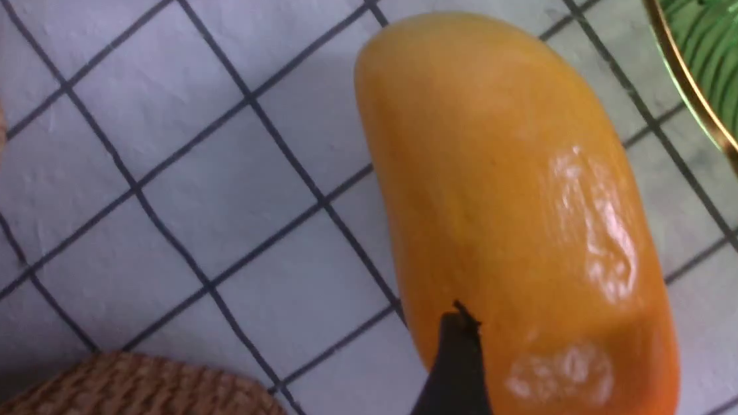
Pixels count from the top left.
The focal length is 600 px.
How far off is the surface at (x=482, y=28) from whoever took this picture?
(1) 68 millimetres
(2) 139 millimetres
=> (2)
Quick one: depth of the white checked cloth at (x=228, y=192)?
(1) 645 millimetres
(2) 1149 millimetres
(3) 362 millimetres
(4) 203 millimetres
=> (4)
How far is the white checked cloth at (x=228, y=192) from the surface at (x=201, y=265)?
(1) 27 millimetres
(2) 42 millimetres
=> (1)
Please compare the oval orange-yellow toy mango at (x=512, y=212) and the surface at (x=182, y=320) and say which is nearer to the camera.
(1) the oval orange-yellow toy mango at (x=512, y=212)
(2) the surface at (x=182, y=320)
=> (1)
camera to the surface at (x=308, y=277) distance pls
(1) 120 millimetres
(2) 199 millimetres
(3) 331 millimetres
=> (2)
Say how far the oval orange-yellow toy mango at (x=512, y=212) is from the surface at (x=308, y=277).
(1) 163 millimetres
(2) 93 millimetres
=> (2)
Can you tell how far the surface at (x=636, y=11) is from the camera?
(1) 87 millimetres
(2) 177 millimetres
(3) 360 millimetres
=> (2)
